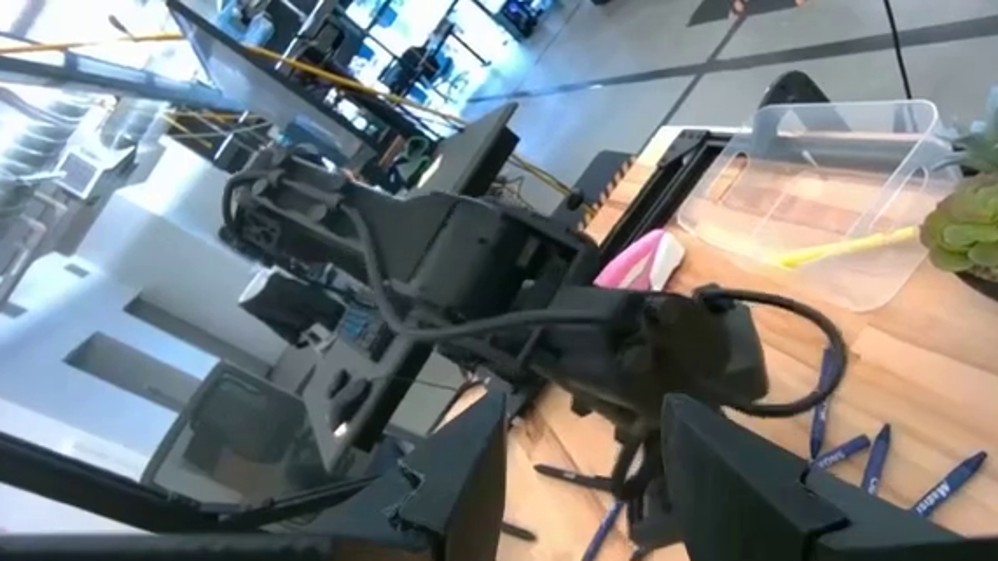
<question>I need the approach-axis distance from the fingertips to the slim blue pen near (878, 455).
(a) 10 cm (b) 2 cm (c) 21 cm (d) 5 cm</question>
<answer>c</answer>
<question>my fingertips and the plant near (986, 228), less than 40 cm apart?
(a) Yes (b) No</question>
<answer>a</answer>
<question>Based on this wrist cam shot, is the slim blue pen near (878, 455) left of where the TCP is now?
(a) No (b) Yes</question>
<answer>a</answer>
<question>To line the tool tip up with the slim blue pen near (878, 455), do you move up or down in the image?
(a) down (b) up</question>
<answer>a</answer>
